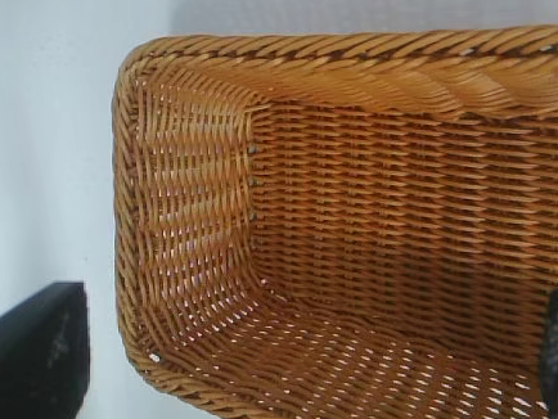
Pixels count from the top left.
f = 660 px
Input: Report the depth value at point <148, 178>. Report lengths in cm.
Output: From the viewpoint of this photo, point <148, 178> is 36.6cm away.
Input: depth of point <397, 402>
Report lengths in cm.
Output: The camera is separated from point <397, 402> by 31.1cm.
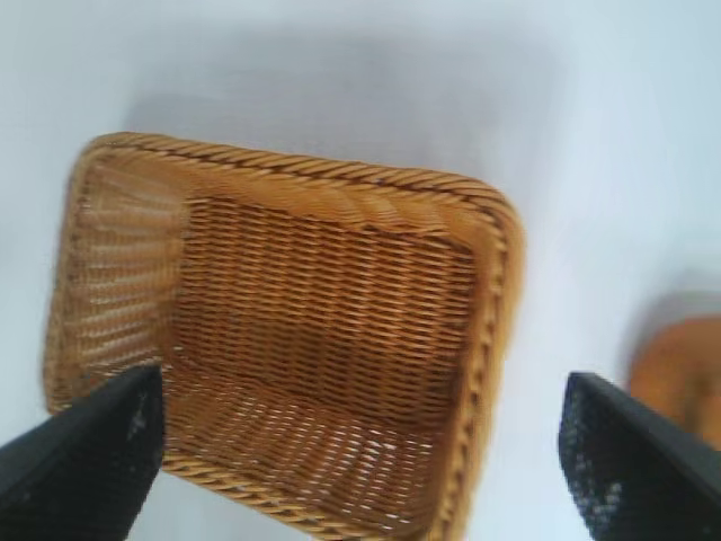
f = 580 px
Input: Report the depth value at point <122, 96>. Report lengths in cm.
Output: From the viewpoint of this photo, point <122, 96> is 44.3cm away.
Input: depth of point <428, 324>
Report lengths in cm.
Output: The camera is separated from point <428, 324> by 34.8cm.
